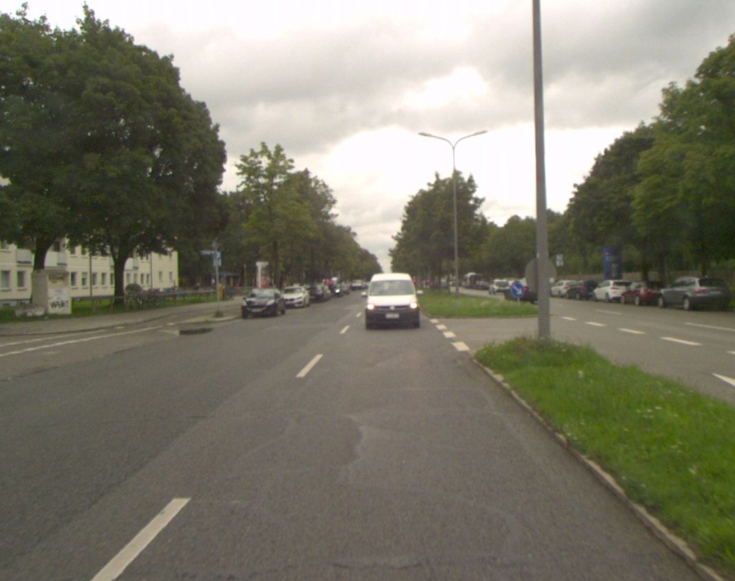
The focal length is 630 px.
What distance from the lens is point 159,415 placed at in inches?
329

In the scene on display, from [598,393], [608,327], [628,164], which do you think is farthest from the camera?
[628,164]

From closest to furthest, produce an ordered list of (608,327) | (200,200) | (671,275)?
(608,327) → (200,200) → (671,275)

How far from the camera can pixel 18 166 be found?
1129 inches

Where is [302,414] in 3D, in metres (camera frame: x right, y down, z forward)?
(-0.80, 1.57, 8.11)

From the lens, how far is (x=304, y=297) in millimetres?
41198

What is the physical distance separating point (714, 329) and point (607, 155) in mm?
27998

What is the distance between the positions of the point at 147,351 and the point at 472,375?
10.2 m

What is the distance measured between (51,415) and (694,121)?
99.3 feet

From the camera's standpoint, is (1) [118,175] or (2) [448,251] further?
(2) [448,251]

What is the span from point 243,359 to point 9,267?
4259cm

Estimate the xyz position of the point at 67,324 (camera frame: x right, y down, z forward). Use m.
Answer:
(-12.53, 1.41, 27.05)

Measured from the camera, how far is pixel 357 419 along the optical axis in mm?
7570

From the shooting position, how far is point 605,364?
10930mm

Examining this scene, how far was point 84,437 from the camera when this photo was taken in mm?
7402

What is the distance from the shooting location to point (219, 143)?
121 ft

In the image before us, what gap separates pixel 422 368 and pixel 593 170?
125 feet

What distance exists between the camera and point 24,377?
42.2 feet

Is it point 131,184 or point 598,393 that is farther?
point 131,184

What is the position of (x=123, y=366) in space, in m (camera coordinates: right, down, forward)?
(-5.34, 1.66, 14.15)

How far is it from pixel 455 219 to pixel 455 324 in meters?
22.0

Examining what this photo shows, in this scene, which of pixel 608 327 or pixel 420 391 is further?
pixel 608 327

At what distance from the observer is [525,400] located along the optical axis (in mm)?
7535
